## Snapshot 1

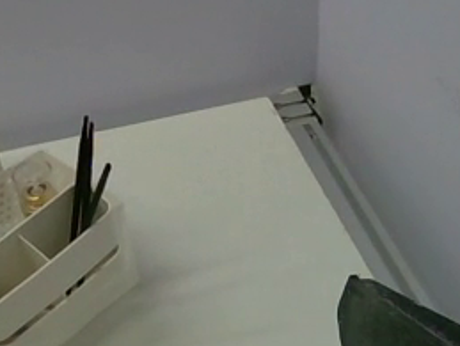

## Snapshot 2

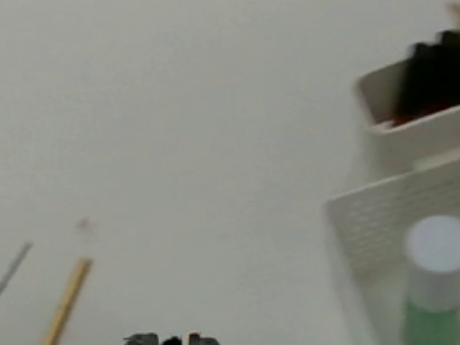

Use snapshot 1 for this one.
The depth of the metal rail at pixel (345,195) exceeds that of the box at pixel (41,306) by 10 in.
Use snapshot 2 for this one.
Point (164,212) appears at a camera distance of 20 in.
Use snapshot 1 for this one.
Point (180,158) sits 30 in from the camera.
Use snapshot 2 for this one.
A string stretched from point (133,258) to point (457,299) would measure 9 in.
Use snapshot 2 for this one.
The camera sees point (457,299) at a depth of 14 in.
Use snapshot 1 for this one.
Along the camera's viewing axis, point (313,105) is 34 in out.
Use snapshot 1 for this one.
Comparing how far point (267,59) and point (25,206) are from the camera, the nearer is point (25,206).
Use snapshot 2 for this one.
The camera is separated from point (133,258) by 19 in.
